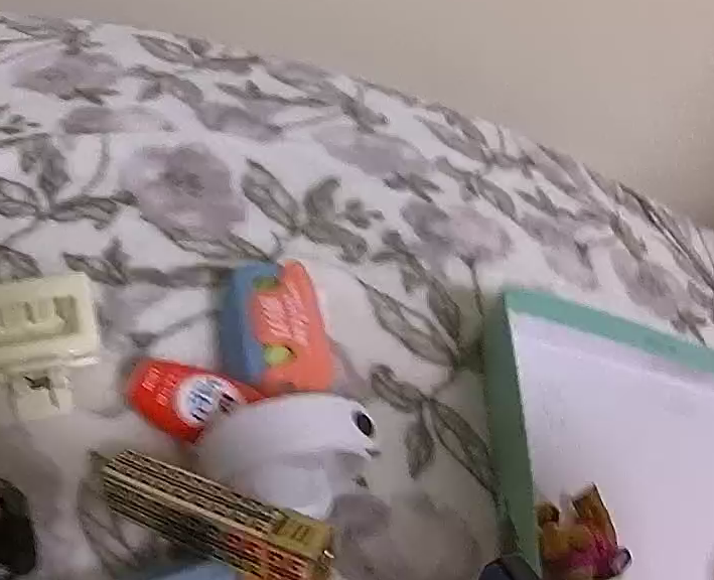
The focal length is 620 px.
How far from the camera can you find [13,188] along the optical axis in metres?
0.281

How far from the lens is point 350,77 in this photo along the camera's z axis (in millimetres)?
456

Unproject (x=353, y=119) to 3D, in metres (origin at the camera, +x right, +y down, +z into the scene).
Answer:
(0.001, -0.115, 0.408)

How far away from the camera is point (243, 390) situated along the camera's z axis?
0.212 meters

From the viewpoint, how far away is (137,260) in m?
0.271

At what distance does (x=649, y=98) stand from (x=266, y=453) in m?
0.450

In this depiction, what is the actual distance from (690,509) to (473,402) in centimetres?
13.5

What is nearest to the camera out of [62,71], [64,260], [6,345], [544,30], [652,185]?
[6,345]

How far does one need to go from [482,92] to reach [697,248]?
0.715 feet

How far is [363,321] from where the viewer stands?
0.937 ft

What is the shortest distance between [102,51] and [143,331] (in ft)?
0.846

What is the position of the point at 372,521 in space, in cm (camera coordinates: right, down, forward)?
(0.8, 8.5, 22.0)

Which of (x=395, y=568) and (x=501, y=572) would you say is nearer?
(x=501, y=572)

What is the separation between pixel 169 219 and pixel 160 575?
0.180 meters

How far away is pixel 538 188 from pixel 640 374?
0.513 feet

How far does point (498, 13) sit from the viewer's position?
43.4cm

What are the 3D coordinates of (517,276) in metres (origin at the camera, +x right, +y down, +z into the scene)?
(0.092, -0.010, 0.347)

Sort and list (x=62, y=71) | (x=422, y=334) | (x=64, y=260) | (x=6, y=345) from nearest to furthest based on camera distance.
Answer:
(x=6, y=345) < (x=64, y=260) < (x=422, y=334) < (x=62, y=71)

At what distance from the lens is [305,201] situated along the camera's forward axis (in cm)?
33.4

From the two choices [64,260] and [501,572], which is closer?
[501,572]

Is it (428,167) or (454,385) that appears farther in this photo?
(428,167)

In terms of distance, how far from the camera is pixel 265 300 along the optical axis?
0.824 feet

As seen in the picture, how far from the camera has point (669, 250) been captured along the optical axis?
44.2 centimetres
